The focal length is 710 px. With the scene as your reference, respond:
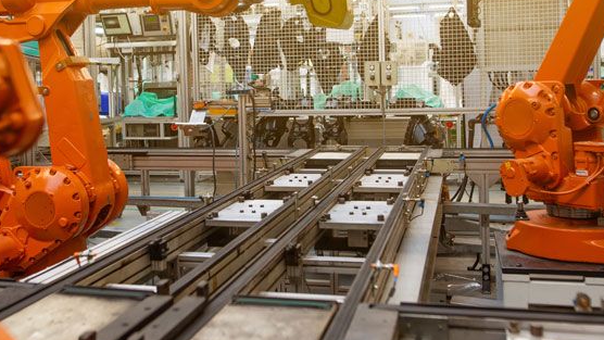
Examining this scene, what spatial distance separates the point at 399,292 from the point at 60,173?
7.30ft

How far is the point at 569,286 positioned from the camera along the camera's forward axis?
3.75 m

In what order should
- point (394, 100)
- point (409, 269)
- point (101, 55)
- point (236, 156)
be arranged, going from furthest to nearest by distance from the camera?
point (101, 55) → point (394, 100) → point (236, 156) → point (409, 269)

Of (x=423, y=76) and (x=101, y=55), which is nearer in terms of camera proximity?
(x=423, y=76)

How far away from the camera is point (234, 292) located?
7.41 feet

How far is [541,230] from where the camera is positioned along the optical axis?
3950 millimetres

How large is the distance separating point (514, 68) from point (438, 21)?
92cm

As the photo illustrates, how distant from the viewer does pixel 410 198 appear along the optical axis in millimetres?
3936

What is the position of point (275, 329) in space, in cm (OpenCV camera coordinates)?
(-8, 44, 195)

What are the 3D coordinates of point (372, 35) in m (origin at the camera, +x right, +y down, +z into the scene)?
(0.75, -1.47, 7.75)

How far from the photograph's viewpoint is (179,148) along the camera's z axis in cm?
717

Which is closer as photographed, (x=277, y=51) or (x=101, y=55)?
(x=277, y=51)

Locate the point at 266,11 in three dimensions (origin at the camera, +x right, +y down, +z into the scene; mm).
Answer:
(-396, -1759, 7778)

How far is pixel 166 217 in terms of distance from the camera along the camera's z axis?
4.34 metres

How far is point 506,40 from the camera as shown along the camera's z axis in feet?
24.6

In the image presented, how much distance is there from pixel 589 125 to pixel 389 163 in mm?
1886

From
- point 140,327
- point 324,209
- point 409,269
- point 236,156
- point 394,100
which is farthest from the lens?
point 394,100

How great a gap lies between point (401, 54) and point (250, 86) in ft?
8.19

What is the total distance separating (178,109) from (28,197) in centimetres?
399

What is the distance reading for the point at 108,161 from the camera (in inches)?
175

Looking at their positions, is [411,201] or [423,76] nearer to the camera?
[411,201]

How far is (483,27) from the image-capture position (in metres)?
7.55

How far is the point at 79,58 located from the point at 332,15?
60.4 inches
